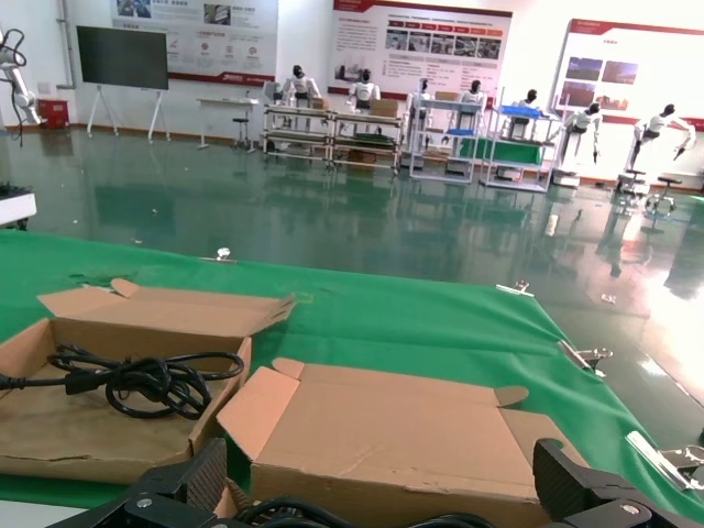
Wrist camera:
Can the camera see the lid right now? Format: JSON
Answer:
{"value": true}
